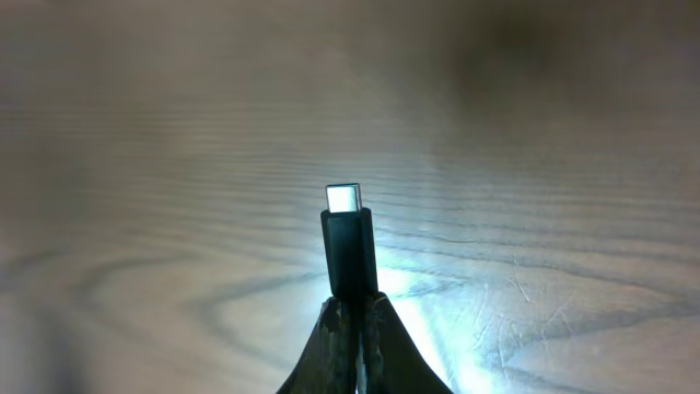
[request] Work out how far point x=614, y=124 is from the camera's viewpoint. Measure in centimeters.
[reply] 16.4
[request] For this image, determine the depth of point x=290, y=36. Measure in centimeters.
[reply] 19.9
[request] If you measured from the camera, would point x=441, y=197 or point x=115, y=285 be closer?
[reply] point x=441, y=197
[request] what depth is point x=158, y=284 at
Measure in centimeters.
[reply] 25.2
